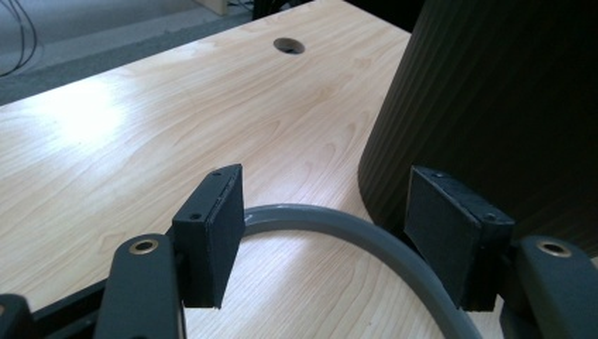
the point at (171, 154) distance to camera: 29 centimetres
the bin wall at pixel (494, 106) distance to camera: 16 centimetres
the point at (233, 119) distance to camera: 34 centimetres
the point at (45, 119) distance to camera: 29 centimetres
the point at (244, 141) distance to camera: 32 centimetres
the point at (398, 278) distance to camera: 25 centimetres
